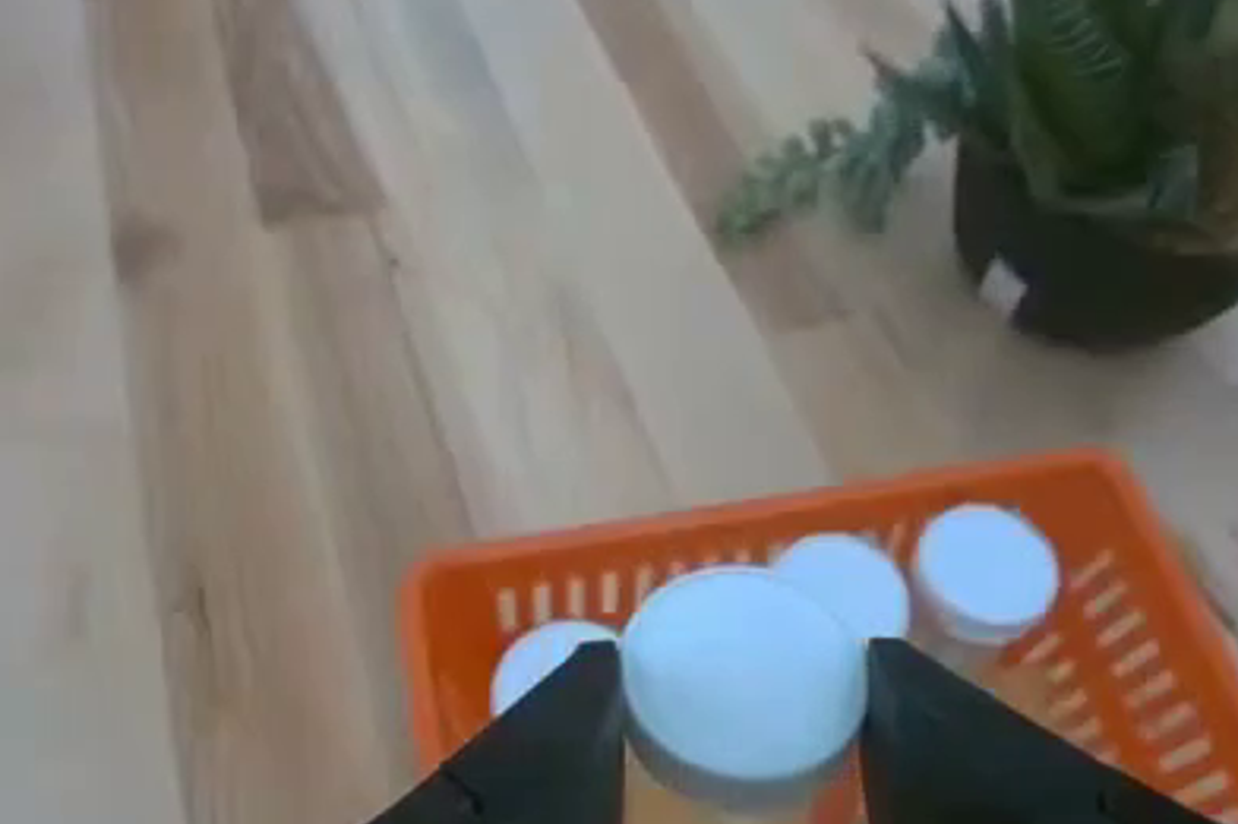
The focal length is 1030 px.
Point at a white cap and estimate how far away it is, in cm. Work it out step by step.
Position in the image: (990, 576)
Opposite edges: (946, 511), (1024, 630)
Size in pixels = √((1024 - 946)² + (630 - 511)²) = 142 px
Physical size ≈ 2.7 cm
Distance = focal length · physical size / size in pixels = 1030 · 2.7 / 142 = 19.6 cm
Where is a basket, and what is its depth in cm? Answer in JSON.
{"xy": [1141, 702], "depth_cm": 21.2}
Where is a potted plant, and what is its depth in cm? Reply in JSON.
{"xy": [1122, 99], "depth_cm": 23.7}
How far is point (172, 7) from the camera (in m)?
0.368
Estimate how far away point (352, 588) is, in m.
0.251
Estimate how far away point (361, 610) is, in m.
0.248
